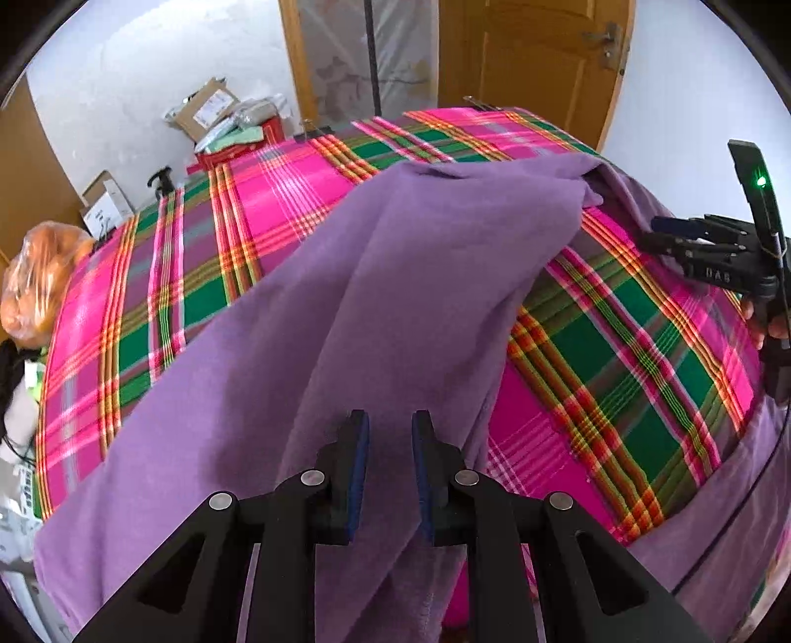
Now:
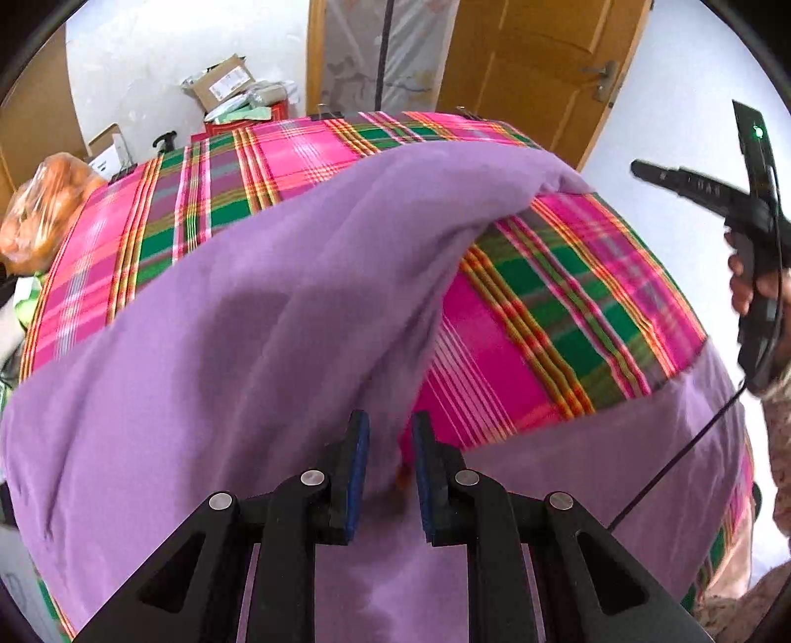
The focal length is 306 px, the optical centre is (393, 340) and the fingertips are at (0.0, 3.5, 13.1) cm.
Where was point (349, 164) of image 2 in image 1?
[343, 201]
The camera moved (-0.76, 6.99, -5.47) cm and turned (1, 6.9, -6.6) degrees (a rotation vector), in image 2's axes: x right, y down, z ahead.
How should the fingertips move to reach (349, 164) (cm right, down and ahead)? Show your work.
In image 1: (343, 201)
Lens distortion: too large to triangulate
Depth by eye ≈ 27.8 cm
Right of the camera ≈ -4.6 cm
Down from the camera ≈ -18.2 cm
From the fingertips = (right, down, depth) - fingertips = (-4.6, -18.2, 27.8) - (0.0, 3.5, 13.1) = (-4.6, -21.7, 14.7) cm
Is that point where the fingertips would close? no
